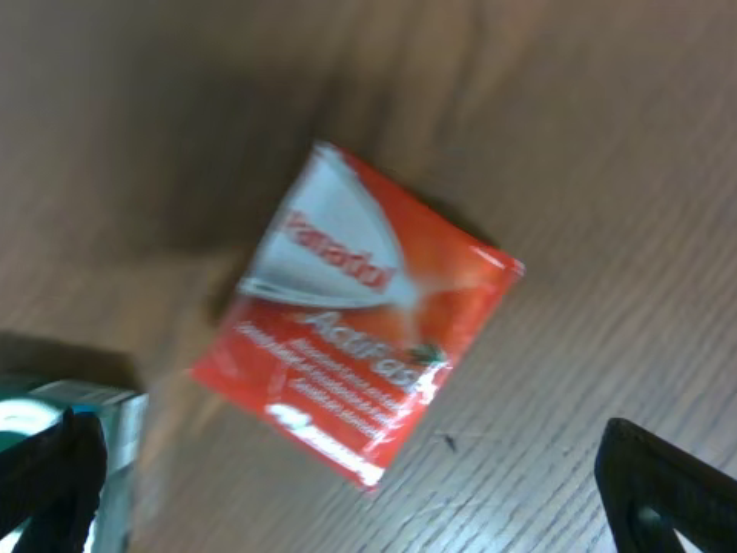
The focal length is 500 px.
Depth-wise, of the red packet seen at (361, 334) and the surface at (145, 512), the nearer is the red packet seen at (361, 334).
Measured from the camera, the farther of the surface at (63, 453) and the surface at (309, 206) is the surface at (309, 206).
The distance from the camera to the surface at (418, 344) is fifteen centimetres.
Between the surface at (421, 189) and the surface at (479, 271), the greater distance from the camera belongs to the surface at (421, 189).
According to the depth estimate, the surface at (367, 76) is eighteen centimetres from the camera.
